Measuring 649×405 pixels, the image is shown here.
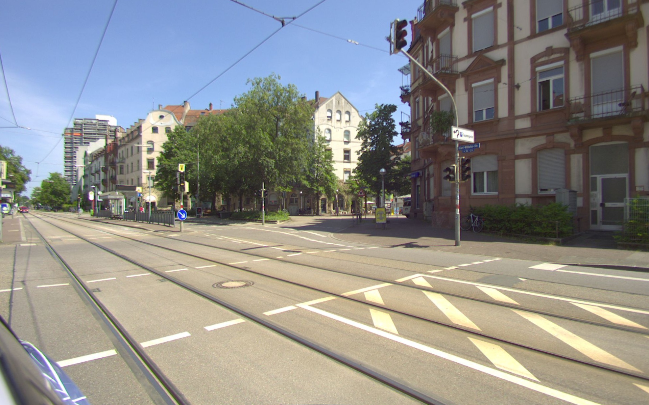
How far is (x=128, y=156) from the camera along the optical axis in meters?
73.3

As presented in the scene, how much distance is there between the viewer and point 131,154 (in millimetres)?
72336

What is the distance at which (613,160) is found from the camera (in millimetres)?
13859

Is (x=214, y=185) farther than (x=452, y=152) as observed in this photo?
Yes

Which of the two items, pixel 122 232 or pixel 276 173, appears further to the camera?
pixel 276 173

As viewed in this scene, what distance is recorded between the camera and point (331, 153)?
2029 inches

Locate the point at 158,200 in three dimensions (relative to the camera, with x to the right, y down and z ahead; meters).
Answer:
(-31.72, -0.14, 66.22)

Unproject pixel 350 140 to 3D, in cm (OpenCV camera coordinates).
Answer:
(551, -1032, 5919)

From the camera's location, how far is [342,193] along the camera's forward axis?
58.3 m

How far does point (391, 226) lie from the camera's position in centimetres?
2299

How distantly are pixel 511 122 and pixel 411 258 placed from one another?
429 inches

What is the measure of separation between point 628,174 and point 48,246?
77.4 ft

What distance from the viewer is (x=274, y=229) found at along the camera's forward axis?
23745 mm

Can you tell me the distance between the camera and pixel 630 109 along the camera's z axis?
13.1m

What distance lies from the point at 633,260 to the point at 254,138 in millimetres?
28170

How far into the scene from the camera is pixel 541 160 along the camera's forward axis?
15741 mm

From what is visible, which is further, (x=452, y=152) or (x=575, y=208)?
(x=452, y=152)

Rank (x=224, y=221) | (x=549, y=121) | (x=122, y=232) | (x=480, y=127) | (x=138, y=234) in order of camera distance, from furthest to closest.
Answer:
(x=224, y=221) → (x=122, y=232) → (x=138, y=234) → (x=480, y=127) → (x=549, y=121)

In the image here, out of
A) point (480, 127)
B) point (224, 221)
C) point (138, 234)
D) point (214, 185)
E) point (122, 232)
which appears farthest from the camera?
point (224, 221)

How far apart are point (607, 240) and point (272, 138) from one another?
2555 centimetres

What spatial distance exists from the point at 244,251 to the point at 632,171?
600 inches

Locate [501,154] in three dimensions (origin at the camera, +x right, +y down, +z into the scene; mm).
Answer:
(8993, -2259, 16710)

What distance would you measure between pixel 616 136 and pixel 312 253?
13220 millimetres
